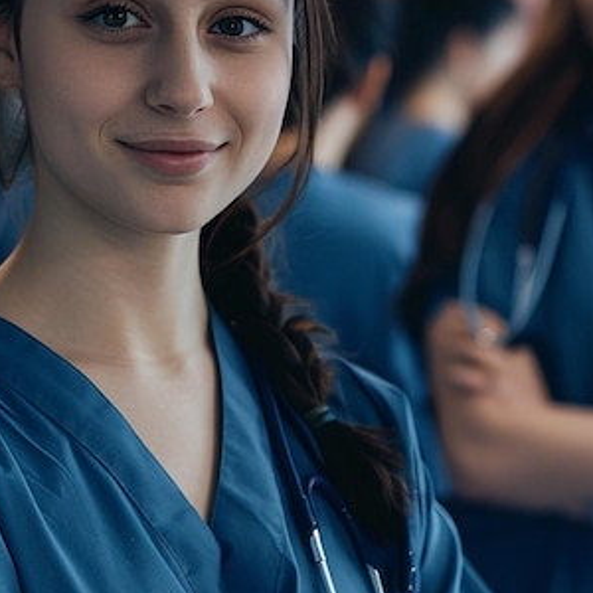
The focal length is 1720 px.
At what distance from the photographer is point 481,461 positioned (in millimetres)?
1690

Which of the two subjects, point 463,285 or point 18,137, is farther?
point 463,285

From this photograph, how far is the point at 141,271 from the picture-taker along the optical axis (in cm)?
105

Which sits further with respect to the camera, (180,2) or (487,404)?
(487,404)

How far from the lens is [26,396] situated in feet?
3.27

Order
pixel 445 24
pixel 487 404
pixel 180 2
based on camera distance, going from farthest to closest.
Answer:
pixel 445 24 → pixel 487 404 → pixel 180 2

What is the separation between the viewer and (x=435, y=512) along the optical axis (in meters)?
1.18

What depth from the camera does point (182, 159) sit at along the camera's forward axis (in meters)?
1.00

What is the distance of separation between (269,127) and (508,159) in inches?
32.4

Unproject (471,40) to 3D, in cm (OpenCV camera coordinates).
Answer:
(38, -56, 383)

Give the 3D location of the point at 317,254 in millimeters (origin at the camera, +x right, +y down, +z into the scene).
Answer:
(23, -48, 1964)

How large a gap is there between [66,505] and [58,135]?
214 millimetres

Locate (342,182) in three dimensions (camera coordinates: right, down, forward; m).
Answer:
(0.06, -0.14, 2.09)

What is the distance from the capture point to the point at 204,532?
1.02 m

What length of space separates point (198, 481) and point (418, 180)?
227 centimetres

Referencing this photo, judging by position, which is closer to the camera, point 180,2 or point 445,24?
point 180,2

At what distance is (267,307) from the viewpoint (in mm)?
1176

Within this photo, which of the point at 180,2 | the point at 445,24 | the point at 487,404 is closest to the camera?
the point at 180,2

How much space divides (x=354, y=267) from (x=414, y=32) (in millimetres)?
1755

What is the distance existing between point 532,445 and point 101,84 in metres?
0.81

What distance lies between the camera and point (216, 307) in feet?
3.85

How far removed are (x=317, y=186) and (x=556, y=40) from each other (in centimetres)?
31

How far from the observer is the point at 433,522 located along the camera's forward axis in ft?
3.84
